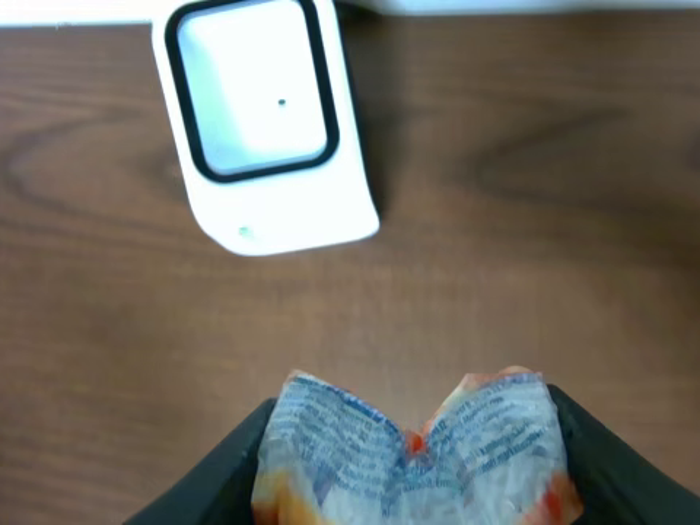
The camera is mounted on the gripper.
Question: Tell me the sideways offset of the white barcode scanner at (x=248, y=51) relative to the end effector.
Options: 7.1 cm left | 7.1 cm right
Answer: 7.1 cm left

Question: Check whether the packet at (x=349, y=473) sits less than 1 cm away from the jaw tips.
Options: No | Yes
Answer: No

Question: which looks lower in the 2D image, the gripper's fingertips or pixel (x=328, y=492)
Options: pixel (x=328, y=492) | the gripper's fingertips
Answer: pixel (x=328, y=492)

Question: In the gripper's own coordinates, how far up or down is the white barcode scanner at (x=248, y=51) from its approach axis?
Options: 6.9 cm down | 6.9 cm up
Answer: 6.9 cm up

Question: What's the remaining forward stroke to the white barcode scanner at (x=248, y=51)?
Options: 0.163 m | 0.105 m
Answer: 0.163 m

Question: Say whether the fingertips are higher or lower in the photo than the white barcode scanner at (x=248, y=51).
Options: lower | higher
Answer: lower

